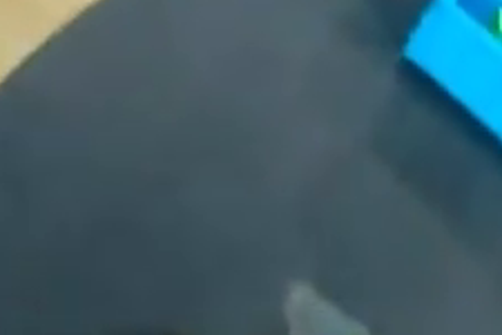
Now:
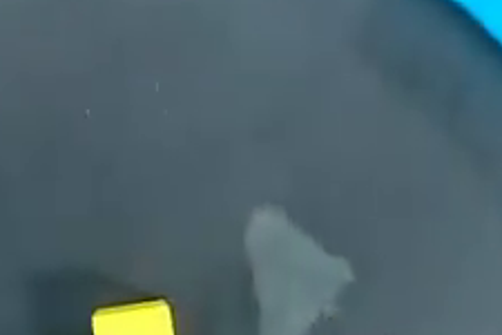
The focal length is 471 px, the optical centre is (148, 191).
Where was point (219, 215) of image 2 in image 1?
[264, 289]
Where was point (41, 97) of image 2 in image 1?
[118, 187]
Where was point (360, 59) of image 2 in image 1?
[378, 157]
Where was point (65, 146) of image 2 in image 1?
[140, 230]
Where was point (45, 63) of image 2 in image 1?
[122, 158]
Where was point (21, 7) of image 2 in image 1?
[98, 106]
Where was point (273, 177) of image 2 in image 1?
[306, 258]
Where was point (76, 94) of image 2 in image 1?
[149, 187]
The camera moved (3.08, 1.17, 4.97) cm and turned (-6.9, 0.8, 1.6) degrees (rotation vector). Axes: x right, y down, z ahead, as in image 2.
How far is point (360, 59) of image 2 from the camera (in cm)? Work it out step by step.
In image 1: (378, 157)
Lens distortion: too large to triangulate
Depth ≈ 23.1 cm
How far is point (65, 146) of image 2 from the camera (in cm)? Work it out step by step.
In image 1: (140, 230)
Lens distortion: small
Without the rotation = (140, 230) rotated by (6.9, -0.8, -1.6) degrees = (134, 173)
Disparity in x = 134 − 65 = 69 px
Pixels from centre = 134 − 148 = -14 px
Depth = (focal length × move right − pixels from centre × move ahead) ÷ disparity = (471 × 3.08 − (-14) × 4.97) ÷ 69 = (1450.68 − (-69.58)) ÷ 69 = 1520.26 ÷ 69 = 22.0 cm
